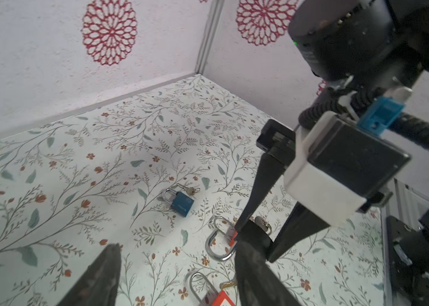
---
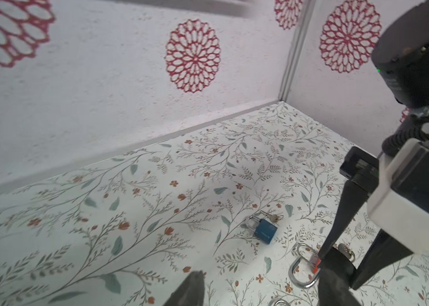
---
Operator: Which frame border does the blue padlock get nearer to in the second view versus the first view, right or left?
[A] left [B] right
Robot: B
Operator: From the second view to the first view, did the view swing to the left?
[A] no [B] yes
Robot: A
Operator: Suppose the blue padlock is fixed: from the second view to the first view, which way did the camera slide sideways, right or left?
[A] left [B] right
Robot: B
